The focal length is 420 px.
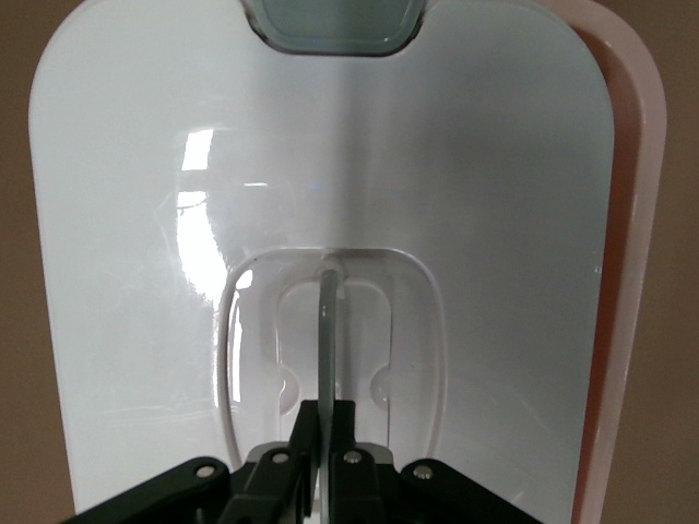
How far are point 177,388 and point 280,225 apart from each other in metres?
0.098

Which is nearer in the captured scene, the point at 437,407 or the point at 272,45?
the point at 272,45

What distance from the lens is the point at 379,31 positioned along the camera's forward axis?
0.594 ft

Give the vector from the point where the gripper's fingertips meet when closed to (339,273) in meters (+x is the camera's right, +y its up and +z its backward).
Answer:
(0.004, 0.059, -0.039)

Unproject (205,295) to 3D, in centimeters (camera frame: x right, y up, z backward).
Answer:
(-7.1, -1.4, -20.4)

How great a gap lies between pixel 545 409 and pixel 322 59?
8.34 inches

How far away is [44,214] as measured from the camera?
7.49 inches

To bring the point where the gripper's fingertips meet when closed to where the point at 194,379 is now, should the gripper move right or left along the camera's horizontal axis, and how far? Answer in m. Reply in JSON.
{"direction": "left", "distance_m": 0.069}

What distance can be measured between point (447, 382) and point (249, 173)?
5.71 inches

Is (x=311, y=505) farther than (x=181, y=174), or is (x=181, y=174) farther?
(x=181, y=174)

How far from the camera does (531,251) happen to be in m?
0.210

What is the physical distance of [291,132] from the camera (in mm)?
190

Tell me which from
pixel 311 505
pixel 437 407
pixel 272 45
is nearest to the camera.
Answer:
pixel 311 505

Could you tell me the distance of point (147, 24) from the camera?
0.177 meters

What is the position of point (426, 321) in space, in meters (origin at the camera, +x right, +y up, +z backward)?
(0.037, -0.028, -0.215)

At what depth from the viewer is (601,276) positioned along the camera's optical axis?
21.6 centimetres

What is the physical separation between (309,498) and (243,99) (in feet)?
0.525

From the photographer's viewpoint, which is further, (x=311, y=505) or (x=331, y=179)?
(x=331, y=179)

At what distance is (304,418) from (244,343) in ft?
0.251

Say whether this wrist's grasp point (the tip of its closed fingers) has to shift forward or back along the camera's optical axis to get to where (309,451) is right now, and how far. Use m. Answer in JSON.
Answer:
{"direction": "back", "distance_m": 0.036}

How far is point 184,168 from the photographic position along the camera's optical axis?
0.630 ft

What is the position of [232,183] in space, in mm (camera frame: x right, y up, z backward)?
(-55, 38, -194)

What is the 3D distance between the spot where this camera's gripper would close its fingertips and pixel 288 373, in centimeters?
5.3

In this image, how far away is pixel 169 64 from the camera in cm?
18.1

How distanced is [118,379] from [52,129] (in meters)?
0.120

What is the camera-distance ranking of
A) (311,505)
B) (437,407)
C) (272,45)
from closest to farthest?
1. (311,505)
2. (272,45)
3. (437,407)

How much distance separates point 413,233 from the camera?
20.4cm
